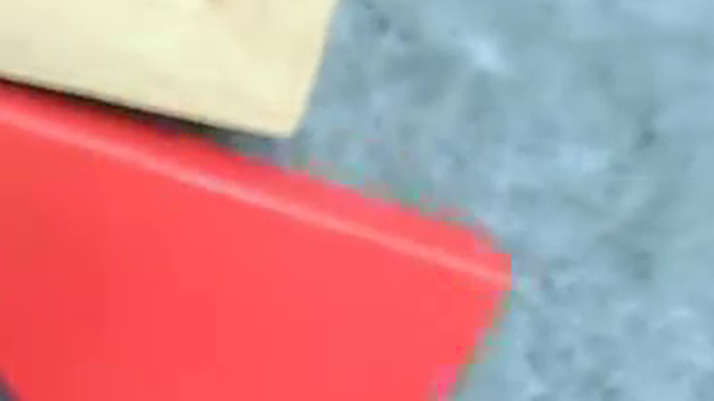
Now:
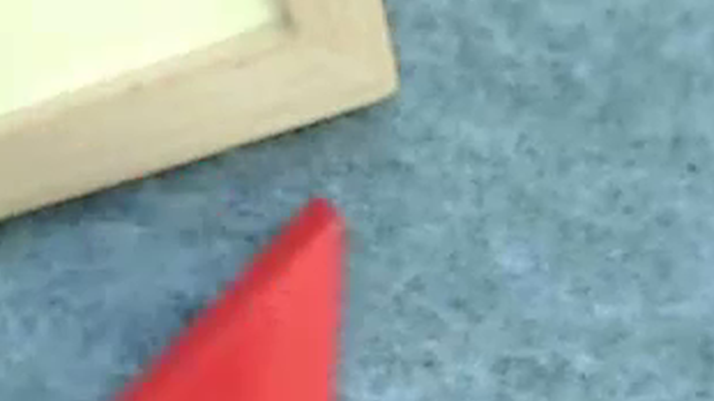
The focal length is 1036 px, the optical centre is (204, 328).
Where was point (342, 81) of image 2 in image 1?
moved
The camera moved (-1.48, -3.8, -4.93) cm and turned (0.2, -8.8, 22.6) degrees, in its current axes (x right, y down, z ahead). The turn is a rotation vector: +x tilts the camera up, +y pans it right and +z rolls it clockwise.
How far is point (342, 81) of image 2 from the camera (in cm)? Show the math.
Same point in image 1: it moved, so can't triangulate
Estimated depth ≈ 11.0 cm
